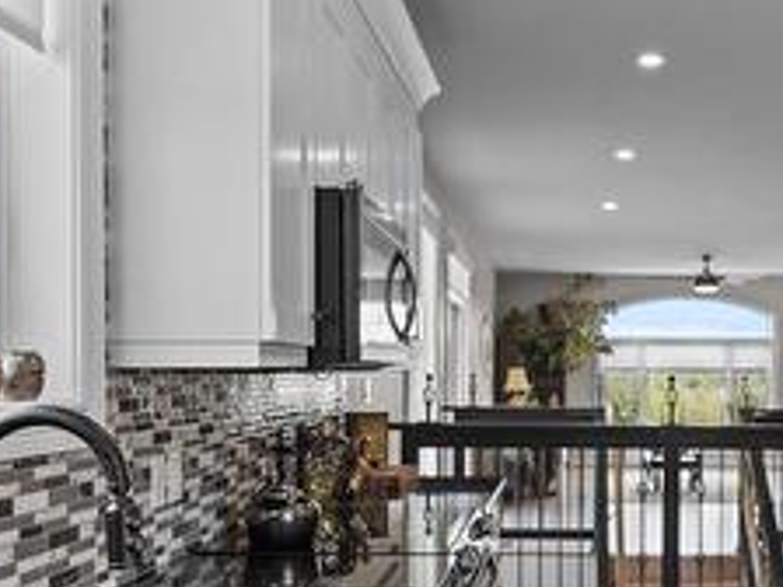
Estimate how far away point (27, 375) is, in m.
1.846
